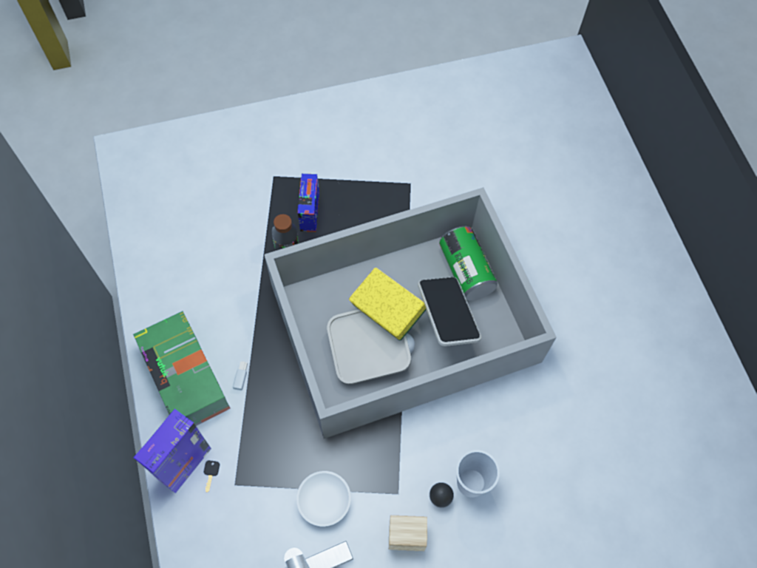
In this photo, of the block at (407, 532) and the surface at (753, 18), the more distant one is the surface at (753, 18).
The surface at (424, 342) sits one hundred forty-three centimetres from the camera.
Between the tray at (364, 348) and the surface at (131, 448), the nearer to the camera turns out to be the tray at (364, 348).
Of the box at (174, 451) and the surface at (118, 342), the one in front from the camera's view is the box at (174, 451).
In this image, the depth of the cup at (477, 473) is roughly one hundred thirty-three centimetres.
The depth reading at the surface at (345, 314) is one hundred forty centimetres.
